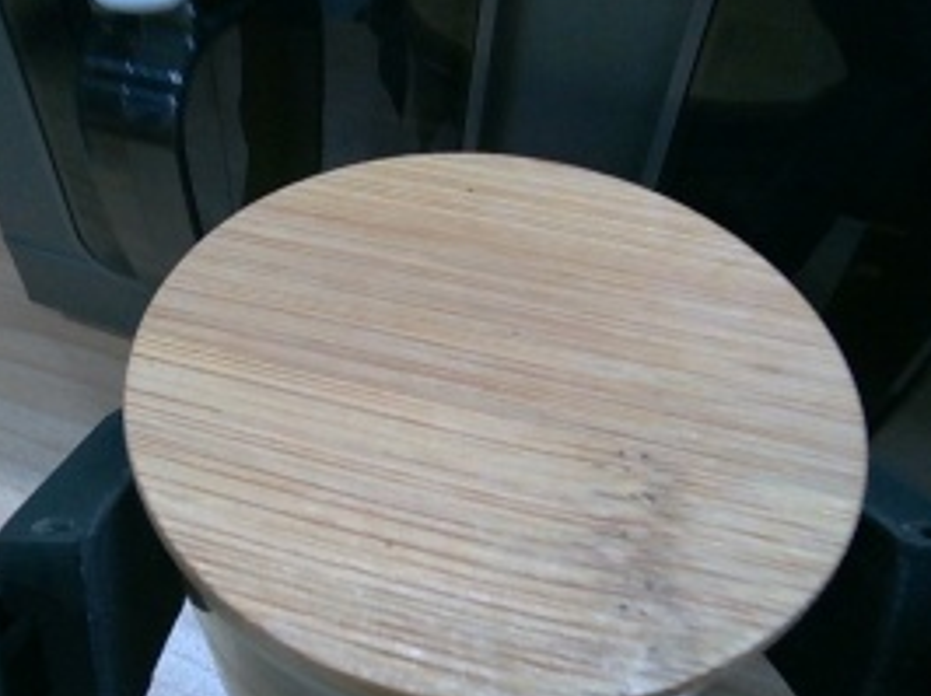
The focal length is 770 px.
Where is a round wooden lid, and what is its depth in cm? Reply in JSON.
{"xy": [498, 431], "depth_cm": 5.7}
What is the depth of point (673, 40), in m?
0.09
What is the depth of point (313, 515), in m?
0.05
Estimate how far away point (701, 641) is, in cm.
4.9
